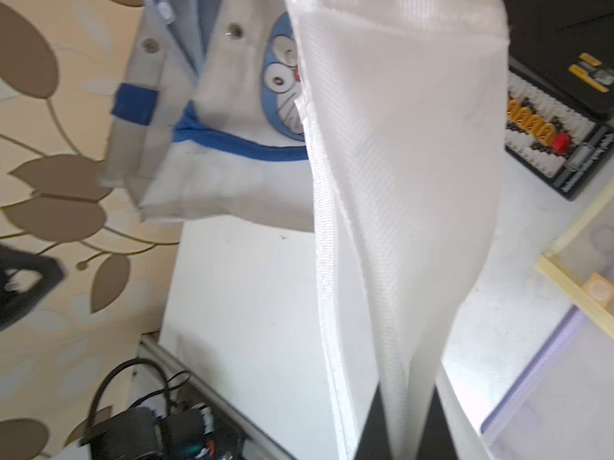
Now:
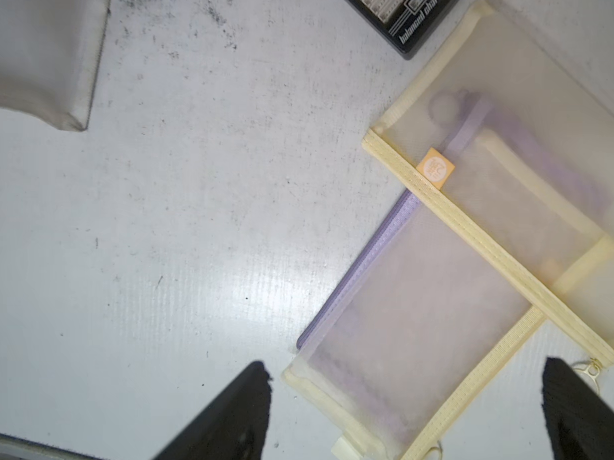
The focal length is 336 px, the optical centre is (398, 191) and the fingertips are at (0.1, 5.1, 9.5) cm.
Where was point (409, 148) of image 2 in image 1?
[575, 271]
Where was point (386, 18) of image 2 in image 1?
[552, 175]
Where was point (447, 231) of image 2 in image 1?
out of view
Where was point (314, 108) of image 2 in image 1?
[497, 236]
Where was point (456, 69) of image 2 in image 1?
[612, 209]
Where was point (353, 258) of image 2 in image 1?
[528, 360]
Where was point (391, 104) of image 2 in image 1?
[559, 235]
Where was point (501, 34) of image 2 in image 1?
out of view
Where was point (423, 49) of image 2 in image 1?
[584, 194]
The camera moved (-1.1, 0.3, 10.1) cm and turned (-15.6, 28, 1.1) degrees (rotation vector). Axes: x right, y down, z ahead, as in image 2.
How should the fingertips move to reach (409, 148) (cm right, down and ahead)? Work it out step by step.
Same point in image 1: (575, 271)
Lens distortion: small, but non-square pixels can throw off triangulation
Depth ≈ 24.0 cm
Right of the camera ≈ 0.8 cm
Down from the camera ≈ -2.9 cm
Offset = (right, down, depth) - fingertips = (0.8, -2.9, 24.0) - (0.1, 5.1, 9.5) = (0.7, -8.0, 14.5) cm
Between the fingers? no
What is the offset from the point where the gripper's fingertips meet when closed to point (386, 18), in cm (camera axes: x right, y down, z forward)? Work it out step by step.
Same point in image 1: (552, 175)
Lens distortion: small, but non-square pixels can throw off triangulation
Depth ≈ 22.1 cm
Right of the camera ≈ -0.8 cm
Down from the camera ≈ -10.6 cm
Offset = (right, down, depth) - fingertips = (-0.8, -10.6, 22.1) - (0.1, 5.1, 9.5) = (-0.9, -15.7, 12.6) cm
Between the fingers? no
